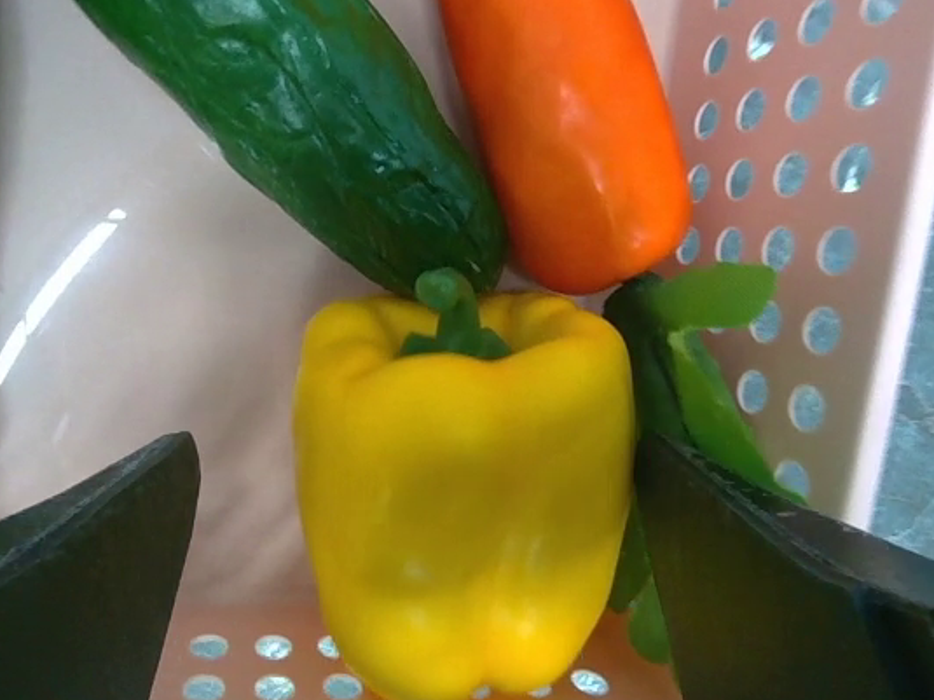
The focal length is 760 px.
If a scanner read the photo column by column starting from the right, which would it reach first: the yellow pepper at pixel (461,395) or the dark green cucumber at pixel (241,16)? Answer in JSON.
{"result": "the yellow pepper"}
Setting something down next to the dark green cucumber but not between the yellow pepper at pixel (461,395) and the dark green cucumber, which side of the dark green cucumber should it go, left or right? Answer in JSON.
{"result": "left"}
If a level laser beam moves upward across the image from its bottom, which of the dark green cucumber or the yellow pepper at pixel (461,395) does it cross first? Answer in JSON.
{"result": "the yellow pepper"}
